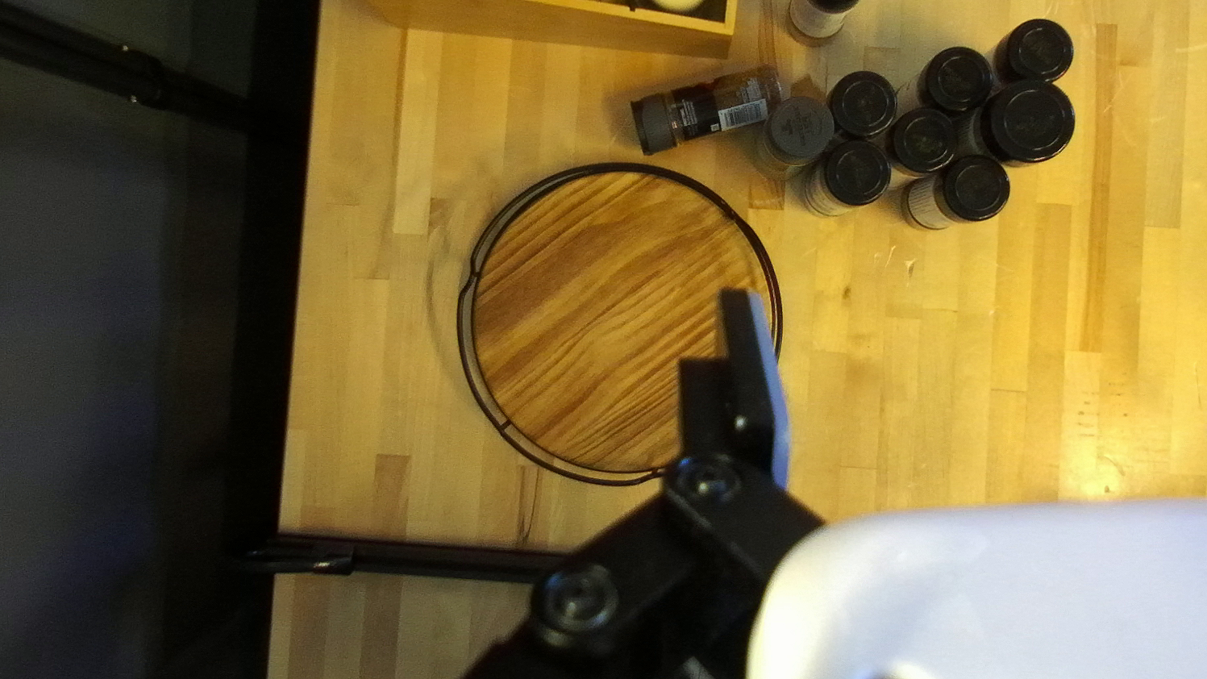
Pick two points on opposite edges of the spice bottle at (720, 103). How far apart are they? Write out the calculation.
Real span ≈ 11.4 cm
Endpoints: (636, 129), (780, 85)
Span in pixels = √((780 - 636)² + (129 - 85)²) = 151 px
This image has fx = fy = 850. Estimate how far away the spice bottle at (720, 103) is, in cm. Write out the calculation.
Distance = focal length × real span / span in pixels = 850 × 11.4 / 151 = 64.2 cm
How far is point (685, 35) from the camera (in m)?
0.624
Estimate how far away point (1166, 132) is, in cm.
66.6
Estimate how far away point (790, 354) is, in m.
0.667
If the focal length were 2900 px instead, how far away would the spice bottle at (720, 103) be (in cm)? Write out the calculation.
Distance = focal length × real span / span in pixels = 2900 × 11.4 / 151 = 218.9 cm
